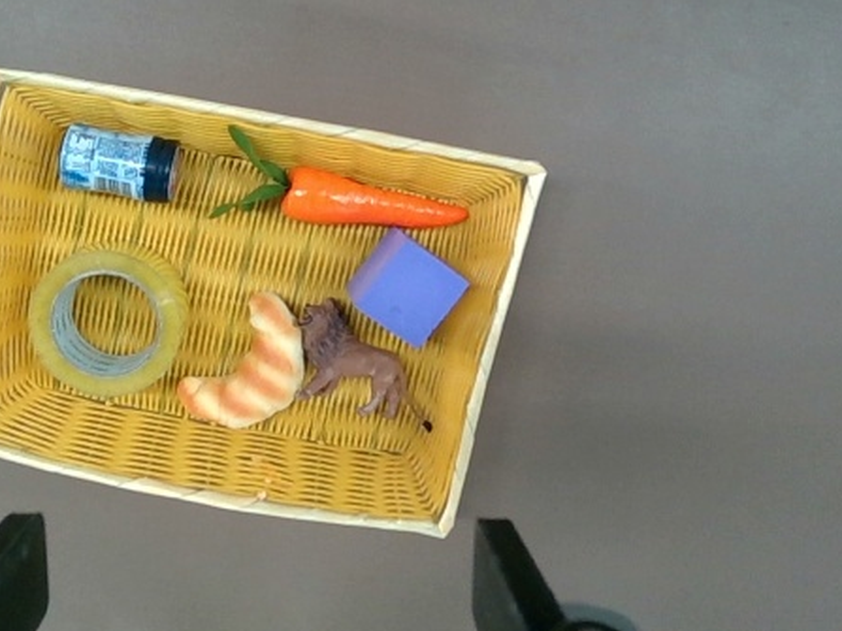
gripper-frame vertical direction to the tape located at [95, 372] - down
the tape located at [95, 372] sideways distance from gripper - left: 151 mm
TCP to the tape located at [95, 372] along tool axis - 380 mm
